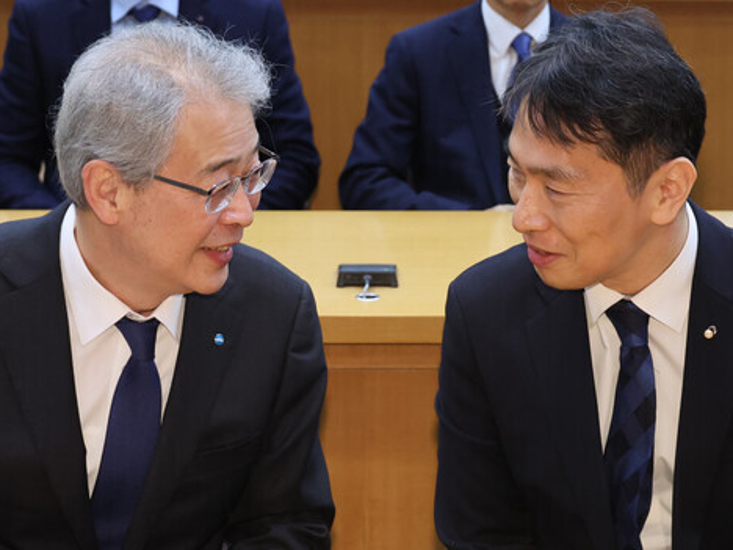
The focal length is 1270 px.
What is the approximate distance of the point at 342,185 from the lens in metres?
3.46

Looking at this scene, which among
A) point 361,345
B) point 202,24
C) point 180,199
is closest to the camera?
point 180,199

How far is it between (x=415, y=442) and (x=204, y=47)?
908 millimetres

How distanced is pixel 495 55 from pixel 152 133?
1.86 meters

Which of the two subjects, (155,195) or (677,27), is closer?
(155,195)

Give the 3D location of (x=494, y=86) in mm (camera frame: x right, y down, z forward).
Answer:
(340, -501, 3370)

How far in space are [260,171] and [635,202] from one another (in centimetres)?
52

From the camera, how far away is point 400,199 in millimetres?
3311

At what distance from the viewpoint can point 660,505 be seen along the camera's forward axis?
1.81m

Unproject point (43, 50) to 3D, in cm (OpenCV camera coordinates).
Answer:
(-85, -59, 333)

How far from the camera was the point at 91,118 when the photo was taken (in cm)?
168

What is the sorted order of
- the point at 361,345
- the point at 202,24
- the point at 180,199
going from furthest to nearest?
the point at 202,24 → the point at 361,345 → the point at 180,199

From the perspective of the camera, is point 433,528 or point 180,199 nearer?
point 180,199

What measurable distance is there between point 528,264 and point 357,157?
160cm

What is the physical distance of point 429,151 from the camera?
3.41 meters

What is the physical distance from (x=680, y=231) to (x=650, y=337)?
0.52 feet

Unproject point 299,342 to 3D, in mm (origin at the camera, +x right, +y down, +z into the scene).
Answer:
(-98, 99, 1868)

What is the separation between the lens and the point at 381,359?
7.45 ft

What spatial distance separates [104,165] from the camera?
66.6 inches

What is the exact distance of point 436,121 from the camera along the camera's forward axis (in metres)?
3.38

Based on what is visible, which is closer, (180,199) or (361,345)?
(180,199)

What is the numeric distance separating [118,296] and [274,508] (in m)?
0.38

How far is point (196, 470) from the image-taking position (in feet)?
5.95
